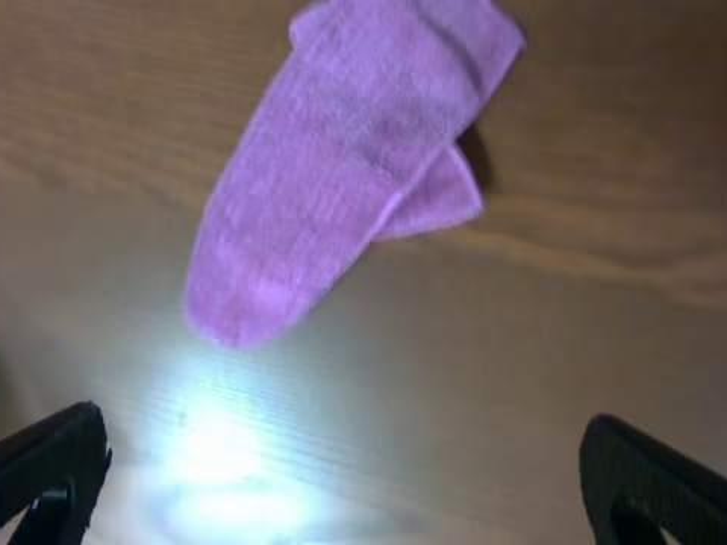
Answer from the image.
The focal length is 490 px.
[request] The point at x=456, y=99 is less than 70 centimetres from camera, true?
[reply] yes
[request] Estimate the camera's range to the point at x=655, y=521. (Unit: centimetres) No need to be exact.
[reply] 8
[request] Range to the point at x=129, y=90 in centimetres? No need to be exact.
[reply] 34
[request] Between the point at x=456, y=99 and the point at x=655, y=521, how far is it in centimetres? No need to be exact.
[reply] 25
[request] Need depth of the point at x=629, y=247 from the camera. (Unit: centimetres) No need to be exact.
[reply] 31
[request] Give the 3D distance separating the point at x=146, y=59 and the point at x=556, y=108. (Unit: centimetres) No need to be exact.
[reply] 28
